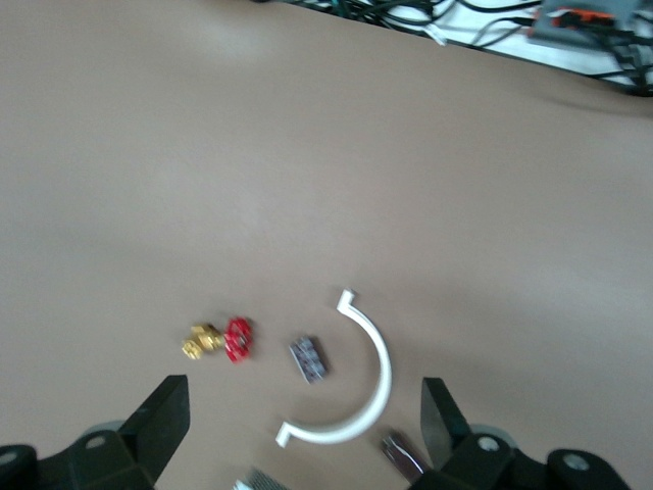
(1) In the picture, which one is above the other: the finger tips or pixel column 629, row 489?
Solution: The finger tips.
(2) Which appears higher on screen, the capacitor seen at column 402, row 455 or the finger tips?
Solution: The finger tips.
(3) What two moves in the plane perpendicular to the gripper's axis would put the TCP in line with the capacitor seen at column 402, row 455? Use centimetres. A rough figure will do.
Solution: 9 centimetres right; 20 centimetres down.
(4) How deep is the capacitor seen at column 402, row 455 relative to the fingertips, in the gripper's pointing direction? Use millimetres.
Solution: About 269 millimetres.
